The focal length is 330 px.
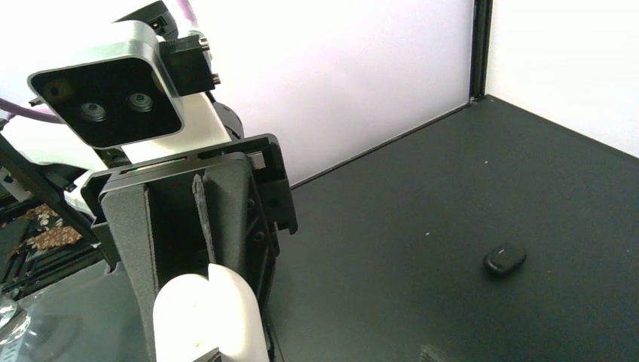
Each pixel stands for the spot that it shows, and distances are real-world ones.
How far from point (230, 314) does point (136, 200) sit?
70 mm

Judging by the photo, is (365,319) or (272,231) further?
(365,319)

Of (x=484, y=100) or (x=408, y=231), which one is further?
(x=484, y=100)

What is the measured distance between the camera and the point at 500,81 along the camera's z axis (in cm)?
83.5

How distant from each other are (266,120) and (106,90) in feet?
2.054

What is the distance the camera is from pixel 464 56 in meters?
0.847

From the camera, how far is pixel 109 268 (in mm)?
711

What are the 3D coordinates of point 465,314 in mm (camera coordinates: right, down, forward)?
(214, 190, 465)

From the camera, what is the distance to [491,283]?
48.8 cm

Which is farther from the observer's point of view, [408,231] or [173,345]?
[408,231]

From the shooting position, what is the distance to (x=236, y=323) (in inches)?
4.08

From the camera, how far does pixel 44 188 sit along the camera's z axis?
0.604 m

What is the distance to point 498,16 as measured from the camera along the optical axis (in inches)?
29.71

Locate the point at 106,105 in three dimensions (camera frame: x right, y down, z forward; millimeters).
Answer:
(-79, -29, 122)

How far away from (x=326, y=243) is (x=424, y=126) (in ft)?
1.365

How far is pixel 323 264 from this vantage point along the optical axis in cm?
59.1

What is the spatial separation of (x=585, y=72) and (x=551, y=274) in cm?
42.3

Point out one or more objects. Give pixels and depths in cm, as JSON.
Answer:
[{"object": "charging case", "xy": [505, 259], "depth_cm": 49.2}]
